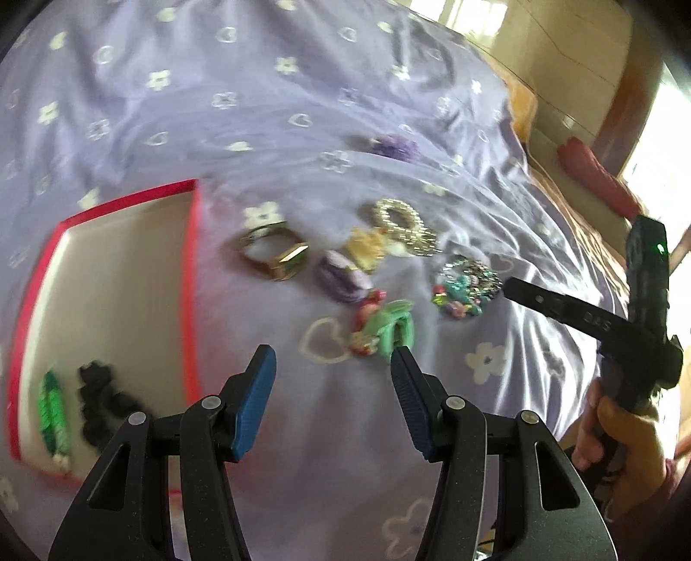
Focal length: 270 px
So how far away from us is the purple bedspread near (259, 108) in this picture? Approximately 389 millimeters
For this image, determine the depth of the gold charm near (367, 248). Approximately 238 millimeters
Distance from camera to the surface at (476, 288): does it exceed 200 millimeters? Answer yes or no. Yes
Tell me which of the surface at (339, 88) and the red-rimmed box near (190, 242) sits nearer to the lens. The red-rimmed box near (190, 242)
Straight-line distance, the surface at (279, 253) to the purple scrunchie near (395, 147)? Approximately 281 millimeters
